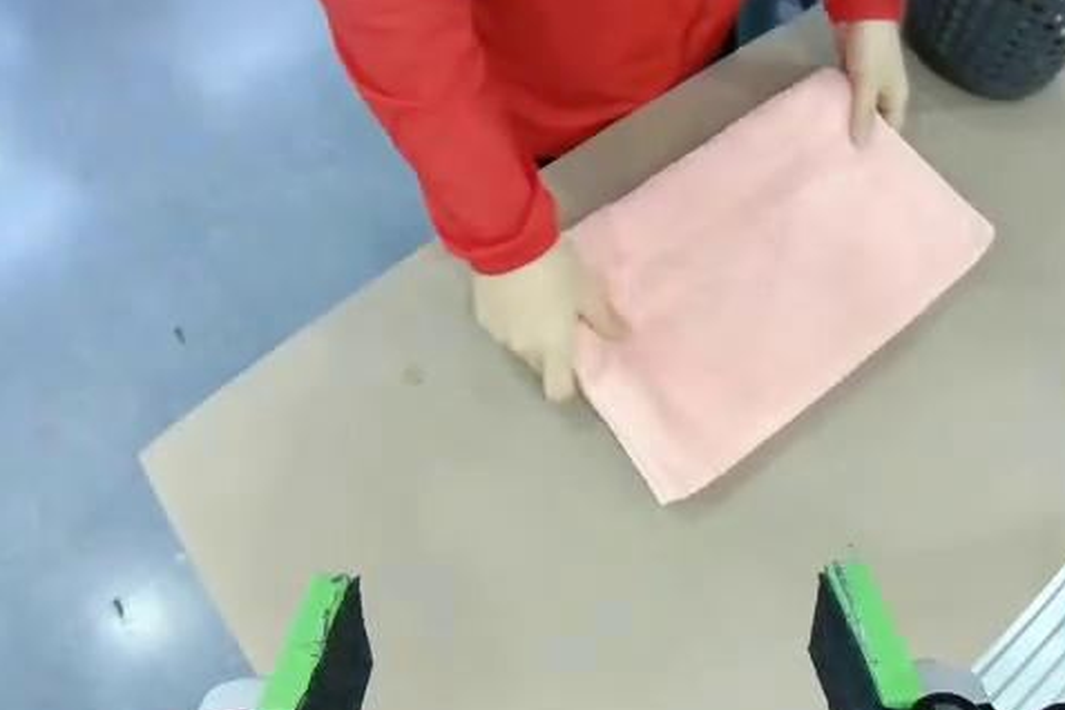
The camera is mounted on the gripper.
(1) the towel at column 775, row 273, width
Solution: 24.7 centimetres.
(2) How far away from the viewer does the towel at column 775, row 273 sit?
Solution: 70.9 centimetres.
